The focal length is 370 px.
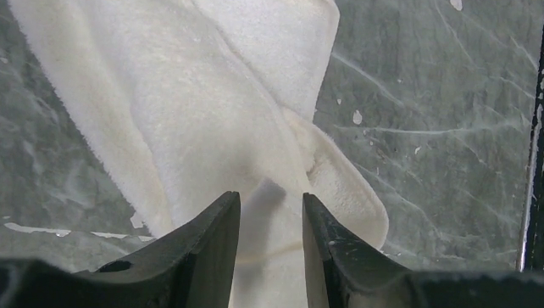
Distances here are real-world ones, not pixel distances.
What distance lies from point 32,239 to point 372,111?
0.203 metres

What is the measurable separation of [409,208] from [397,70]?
0.292 feet

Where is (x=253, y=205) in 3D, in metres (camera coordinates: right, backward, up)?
(-0.009, -0.180, -0.025)

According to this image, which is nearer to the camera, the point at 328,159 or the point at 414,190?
the point at 328,159

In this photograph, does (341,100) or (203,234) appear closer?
(203,234)

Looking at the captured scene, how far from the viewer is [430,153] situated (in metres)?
0.236

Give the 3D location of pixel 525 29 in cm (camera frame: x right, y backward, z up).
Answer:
(17.9, -25.1, 8.8)

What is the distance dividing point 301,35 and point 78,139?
136 millimetres

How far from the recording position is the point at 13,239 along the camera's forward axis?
0.189m

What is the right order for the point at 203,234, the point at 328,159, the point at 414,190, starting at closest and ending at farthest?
the point at 203,234 < the point at 328,159 < the point at 414,190

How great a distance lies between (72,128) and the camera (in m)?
0.196

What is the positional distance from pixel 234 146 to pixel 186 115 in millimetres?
26

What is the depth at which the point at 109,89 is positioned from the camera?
19.0 cm

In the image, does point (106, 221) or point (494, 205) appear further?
point (494, 205)

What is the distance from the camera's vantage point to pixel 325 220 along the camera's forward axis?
11.0 cm

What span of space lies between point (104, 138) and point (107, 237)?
53 mm

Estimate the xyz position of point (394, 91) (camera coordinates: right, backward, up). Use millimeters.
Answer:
(78, -231, 40)

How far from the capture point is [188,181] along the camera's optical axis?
6.57 inches

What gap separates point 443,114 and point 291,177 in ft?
0.393

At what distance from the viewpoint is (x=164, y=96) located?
16.6cm

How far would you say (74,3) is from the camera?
18.5 centimetres

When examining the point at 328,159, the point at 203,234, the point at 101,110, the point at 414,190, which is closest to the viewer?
the point at 203,234

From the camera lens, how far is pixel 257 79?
0.211m
